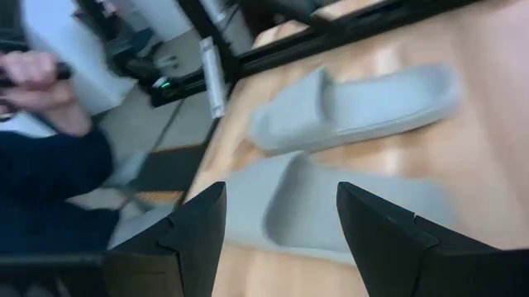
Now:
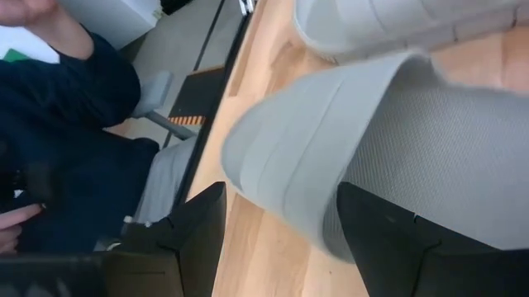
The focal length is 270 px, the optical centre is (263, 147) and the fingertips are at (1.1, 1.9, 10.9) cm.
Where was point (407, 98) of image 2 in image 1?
[297, 174]
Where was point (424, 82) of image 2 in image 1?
[305, 166]
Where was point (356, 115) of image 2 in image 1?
[274, 180]
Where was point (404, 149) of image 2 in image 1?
[300, 203]
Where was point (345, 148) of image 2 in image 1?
[267, 197]
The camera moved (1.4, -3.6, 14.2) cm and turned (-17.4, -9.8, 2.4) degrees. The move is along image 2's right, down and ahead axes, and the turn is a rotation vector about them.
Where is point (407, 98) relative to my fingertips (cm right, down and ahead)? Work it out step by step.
In image 1: (297, 174)
Lens distortion: small
Without the rotation = (297, 174) rotated by (17.4, 9.8, -2.4) degrees = (346, 88)
Disparity in x = 346 − 407 = -61 px
Pixels from centre = 346 − 263 = 83 px
Depth = (focal length × move right − pixels from centre × move ahead) ÷ disparity = (270 × 1.4 − 83 × 14.2) ÷ (-61) = (378 − 1178.6) ÷ (-61) = -800.6 ÷ (-61) = 13.1 cm
Right of the camera = (x − centre x) × depth ÷ focal length = (407 − 263) × 13.1 ÷ 270 = 7.0 cm
Down from the camera = (y − centre y) × depth ÷ focal length = (98 − 147) × 13.1 ÷ 270 = -2.4 cm
Offset = (right, down, depth) − fingertips = (7.0, -2.4, 13.1) − (1.1, 1.9, 10.9) = (5.9, -4.3, 2.2) cm
Between the fingers? no
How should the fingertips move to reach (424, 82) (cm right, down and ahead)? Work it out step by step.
In image 1: (305, 166)
Lens distortion: small
Without the rotation = (305, 166) rotated by (17.4, 9.8, -2.4) degrees = (355, 79)
Disparity in x = 355 − 424 = -69 px
Pixels from centre = 355 − 263 = 92 px
Depth = (focal length × move right − pixels from centre × move ahead) ÷ disparity = (270 × 1.4 − 92 × 14.2) ÷ (-69) = (378 − 1306.4) ÷ (-69) = -928.4 ÷ (-69) = 13.5 cm
Right of the camera ≈ 8.2 cm
Down from the camera ≈ -3.3 cm
Offset = (right, down, depth) − fingertips = (8.2, -3.3, 13.5) − (1.1, 1.9, 10.9) = (7.1, -5.2, 2.6) cm
Between the fingers? no
